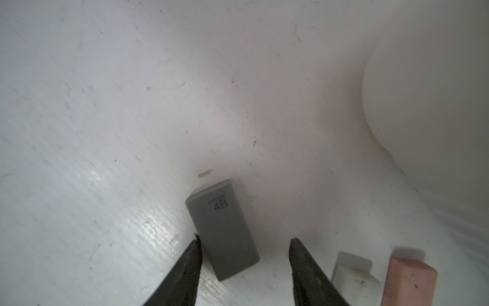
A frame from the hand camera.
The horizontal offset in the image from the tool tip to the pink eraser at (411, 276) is 10.2 cm right.
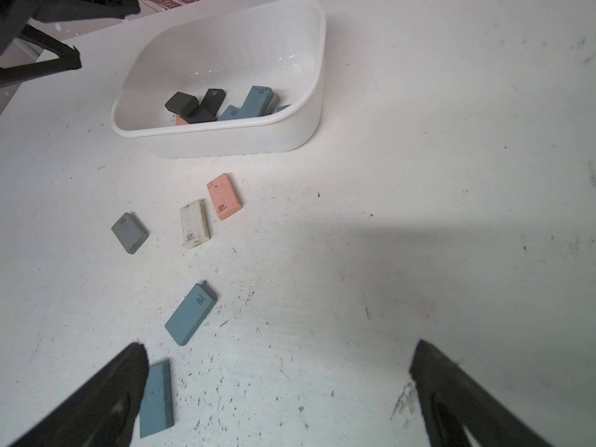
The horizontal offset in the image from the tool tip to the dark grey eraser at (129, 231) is 17.0 cm left.
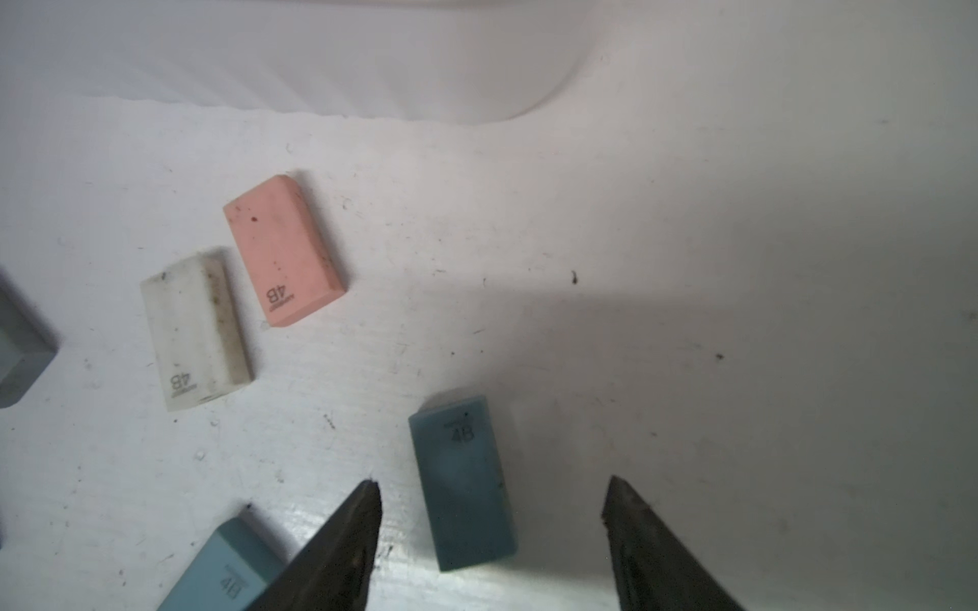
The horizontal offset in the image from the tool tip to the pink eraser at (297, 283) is 6.6 cm left.
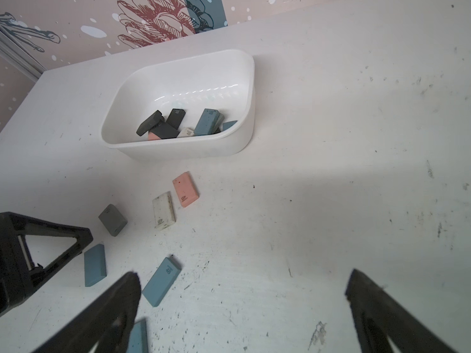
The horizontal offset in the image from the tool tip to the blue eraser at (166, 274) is 9.3 cm left.
